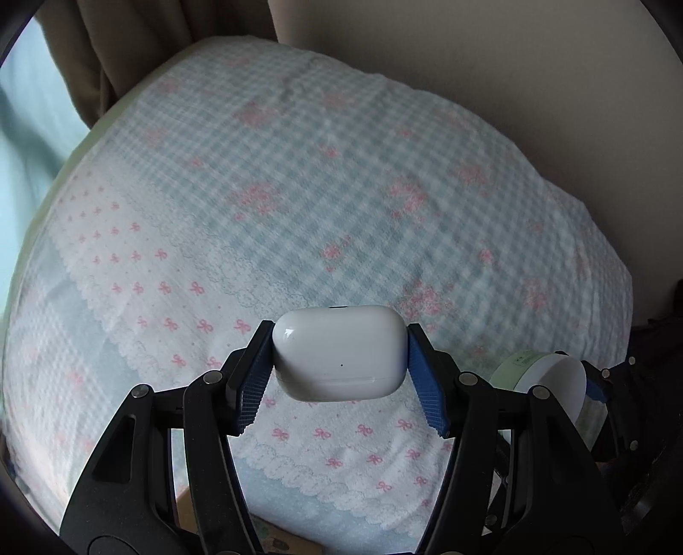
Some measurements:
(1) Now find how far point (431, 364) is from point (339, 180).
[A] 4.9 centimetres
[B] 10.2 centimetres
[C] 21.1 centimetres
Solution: C
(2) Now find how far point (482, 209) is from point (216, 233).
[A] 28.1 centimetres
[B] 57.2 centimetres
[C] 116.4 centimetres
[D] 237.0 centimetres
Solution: A
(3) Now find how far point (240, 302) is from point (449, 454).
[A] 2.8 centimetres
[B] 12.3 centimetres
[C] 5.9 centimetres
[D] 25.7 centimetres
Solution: D
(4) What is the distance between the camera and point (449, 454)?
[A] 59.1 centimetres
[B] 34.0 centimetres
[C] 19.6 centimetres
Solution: C
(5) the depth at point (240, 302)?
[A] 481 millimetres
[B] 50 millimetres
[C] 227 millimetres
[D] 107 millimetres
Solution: C
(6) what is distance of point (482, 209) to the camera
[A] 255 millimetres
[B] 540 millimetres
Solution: A
